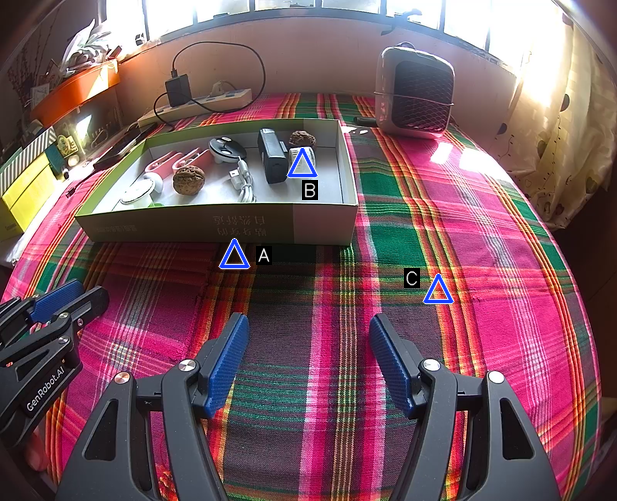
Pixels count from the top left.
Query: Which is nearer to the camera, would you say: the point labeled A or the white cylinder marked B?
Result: Should be the point labeled A.
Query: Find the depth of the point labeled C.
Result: About 13.6 centimetres.
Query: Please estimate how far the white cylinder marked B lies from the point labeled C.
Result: It comes to 14.2 centimetres.
